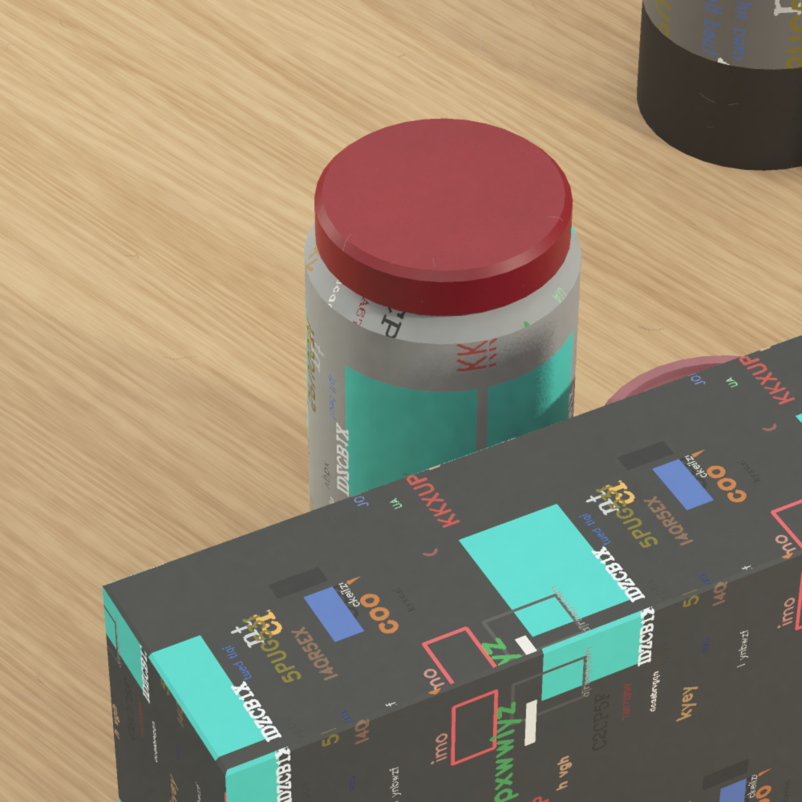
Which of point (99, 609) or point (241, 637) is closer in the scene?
point (241, 637)

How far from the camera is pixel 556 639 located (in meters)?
0.72

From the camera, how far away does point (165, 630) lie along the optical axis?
2.371ft

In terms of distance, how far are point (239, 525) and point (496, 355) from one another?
0.444ft

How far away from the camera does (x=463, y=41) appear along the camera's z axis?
114.8cm

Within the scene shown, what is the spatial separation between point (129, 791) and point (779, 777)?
14.9 centimetres

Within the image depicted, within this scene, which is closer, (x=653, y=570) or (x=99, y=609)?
(x=653, y=570)

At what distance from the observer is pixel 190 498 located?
3.232 ft

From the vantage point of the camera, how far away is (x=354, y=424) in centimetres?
89.4

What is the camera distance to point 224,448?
1.00 m

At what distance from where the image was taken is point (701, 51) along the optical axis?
1.07 m

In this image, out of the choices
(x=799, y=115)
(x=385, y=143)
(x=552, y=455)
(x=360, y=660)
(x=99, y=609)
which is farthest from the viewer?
(x=799, y=115)

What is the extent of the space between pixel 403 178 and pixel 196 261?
0.632ft

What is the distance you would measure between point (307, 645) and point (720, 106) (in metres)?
0.41

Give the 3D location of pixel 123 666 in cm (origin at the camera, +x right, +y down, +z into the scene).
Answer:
(-5.9, 5.7, 73.9)

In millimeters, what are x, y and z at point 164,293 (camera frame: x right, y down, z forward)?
(-72, -33, 1052)

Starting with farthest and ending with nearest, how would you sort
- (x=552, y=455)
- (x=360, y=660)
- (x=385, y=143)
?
(x=385, y=143) → (x=552, y=455) → (x=360, y=660)

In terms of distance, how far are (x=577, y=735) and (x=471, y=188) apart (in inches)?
7.36

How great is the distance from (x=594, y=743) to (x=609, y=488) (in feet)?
0.18

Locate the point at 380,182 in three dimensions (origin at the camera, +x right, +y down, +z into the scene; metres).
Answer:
(-0.005, -0.056, 0.881)

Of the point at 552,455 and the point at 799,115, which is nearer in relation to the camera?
the point at 552,455

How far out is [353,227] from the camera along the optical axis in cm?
86.7

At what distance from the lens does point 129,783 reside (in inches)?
30.17
